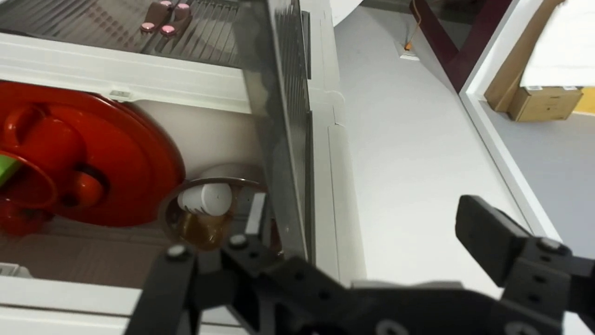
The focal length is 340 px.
1. What's the distance to the red dish seen at (139, 158) from the camera position?
I'd say 43.4 centimeters.
2. In terms of depth, which comes first from the camera: the spot at pixel (114, 216) or the spot at pixel (338, 98)?
Should be the spot at pixel (338, 98).
3. ok so the spot at pixel (24, 273) and the spot at pixel (31, 199), which one is further away from the camera in this shot
The farther one is the spot at pixel (31, 199).
4. Find the distance between the spot at pixel (504, 165) and the camera.
Maybe 88.7 centimeters.
5. Give me the depth of the spot at pixel (556, 137).
Depth: 100.3 centimeters.
